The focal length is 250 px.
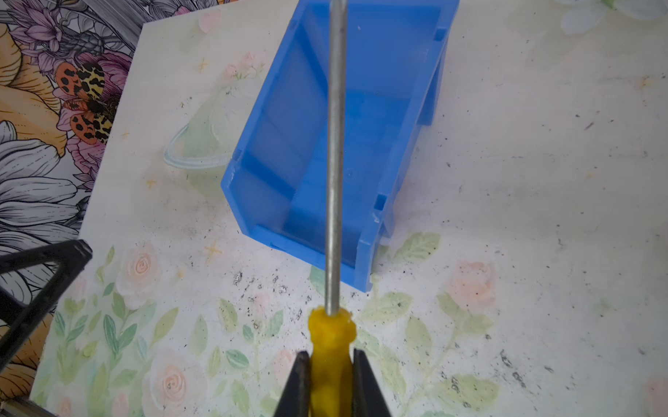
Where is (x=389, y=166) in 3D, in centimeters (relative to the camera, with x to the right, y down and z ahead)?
(4.2, -2.9, 18.7)

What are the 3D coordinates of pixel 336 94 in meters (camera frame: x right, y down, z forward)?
(0.000, -0.034, 0.081)

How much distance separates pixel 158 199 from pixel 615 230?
0.582 meters

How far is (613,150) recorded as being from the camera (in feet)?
0.799

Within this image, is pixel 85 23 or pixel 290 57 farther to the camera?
pixel 85 23

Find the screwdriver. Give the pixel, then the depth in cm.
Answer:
[334,182], 8.3 cm

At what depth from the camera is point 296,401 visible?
0.065 m

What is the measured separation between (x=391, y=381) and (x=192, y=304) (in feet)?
0.920

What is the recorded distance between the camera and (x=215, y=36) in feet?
1.527

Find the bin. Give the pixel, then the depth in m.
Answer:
(276, 106), 0.253 m

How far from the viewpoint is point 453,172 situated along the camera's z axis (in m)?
0.281

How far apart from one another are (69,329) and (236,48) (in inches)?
20.92

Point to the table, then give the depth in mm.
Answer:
[519,182], 259 mm

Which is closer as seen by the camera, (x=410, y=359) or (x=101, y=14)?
(x=410, y=359)

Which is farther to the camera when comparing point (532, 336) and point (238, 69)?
point (238, 69)

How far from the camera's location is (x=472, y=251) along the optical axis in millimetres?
256

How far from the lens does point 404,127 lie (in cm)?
19.1

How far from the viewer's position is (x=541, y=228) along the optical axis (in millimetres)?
244

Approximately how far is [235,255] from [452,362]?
0.936ft

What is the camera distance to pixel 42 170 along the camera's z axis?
0.447 metres
